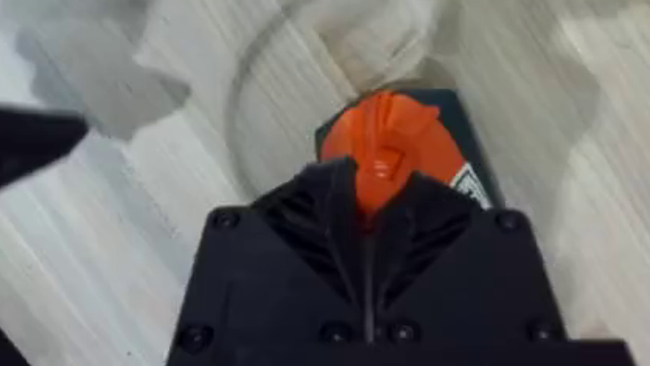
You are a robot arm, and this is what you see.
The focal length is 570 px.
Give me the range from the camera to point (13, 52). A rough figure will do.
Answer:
13 in
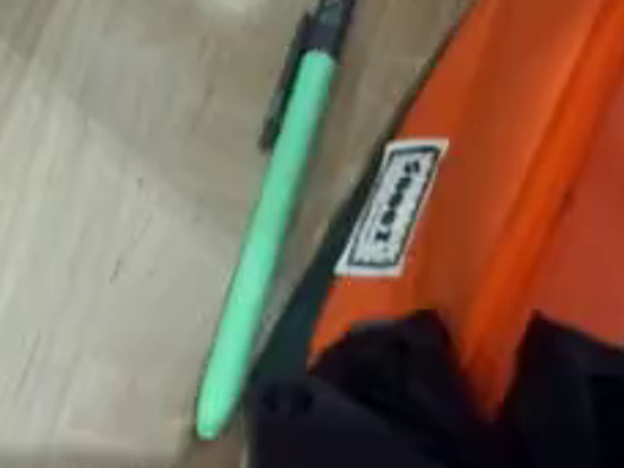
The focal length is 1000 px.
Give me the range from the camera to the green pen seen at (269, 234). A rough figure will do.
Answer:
11 in
